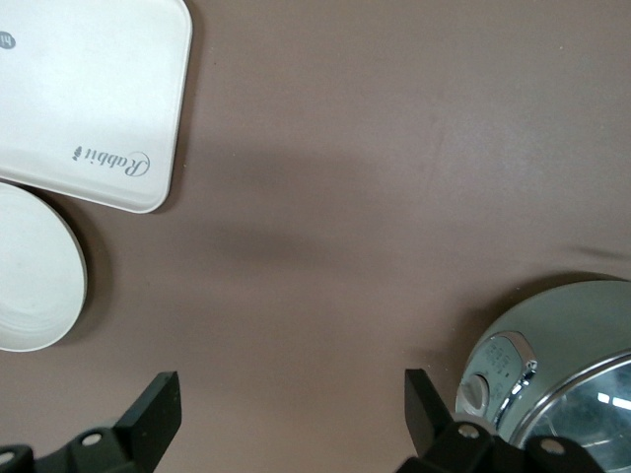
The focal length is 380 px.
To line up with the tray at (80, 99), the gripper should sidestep left.
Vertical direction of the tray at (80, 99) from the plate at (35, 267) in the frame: up
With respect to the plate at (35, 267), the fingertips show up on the right side of the frame.
